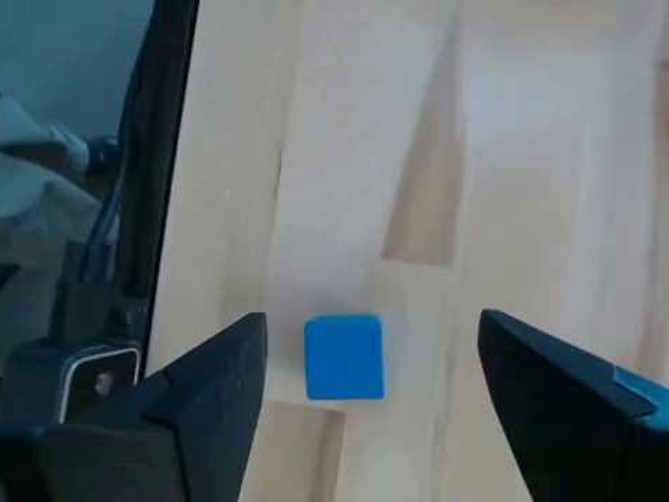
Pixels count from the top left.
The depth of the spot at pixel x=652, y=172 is 7.8 inches.
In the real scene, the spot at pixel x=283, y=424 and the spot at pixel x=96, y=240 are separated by 4.5 inches, point to point.
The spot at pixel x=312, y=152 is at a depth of 8.3 inches.
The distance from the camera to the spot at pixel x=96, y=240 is 7.6 inches.
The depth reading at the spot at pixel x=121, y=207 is 8.5 inches.
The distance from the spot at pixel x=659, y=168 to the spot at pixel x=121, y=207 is 9.7 inches.
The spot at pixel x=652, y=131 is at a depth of 7.9 inches.
